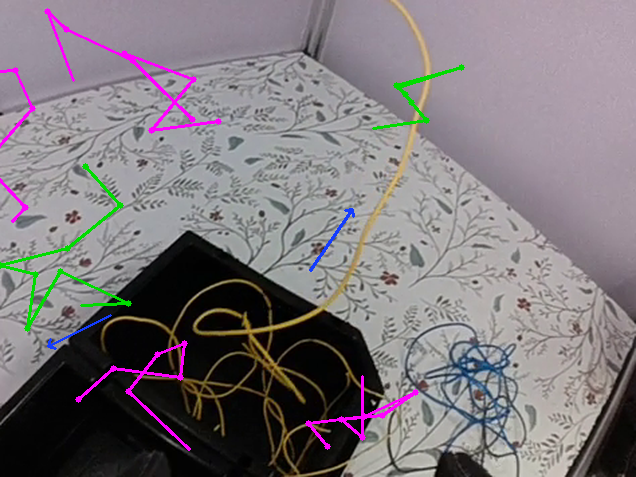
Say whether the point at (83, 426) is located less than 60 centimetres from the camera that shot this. yes
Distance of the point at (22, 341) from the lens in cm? 29.8
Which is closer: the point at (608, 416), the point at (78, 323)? point at (78, 323)
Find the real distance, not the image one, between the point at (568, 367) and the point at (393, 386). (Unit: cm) 20.9
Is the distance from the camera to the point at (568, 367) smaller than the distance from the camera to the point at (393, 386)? no
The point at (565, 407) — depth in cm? 38.2
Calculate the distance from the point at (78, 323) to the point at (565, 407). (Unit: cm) 44.7
